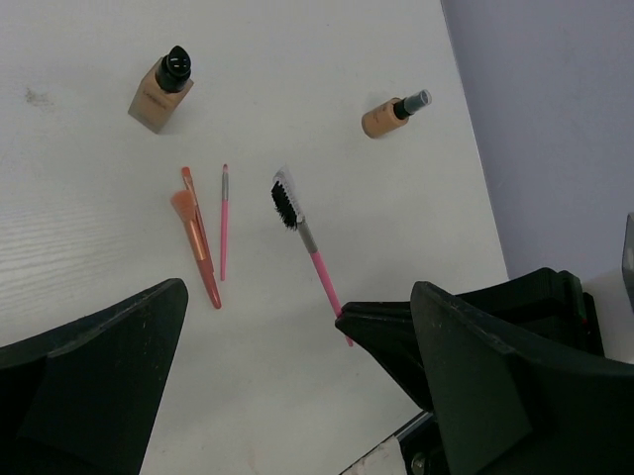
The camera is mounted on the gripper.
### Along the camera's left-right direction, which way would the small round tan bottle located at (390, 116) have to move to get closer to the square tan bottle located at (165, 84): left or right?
left

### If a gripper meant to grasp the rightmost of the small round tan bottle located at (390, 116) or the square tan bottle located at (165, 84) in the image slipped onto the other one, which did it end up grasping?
the square tan bottle

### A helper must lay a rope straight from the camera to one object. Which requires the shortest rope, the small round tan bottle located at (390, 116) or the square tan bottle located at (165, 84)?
the square tan bottle

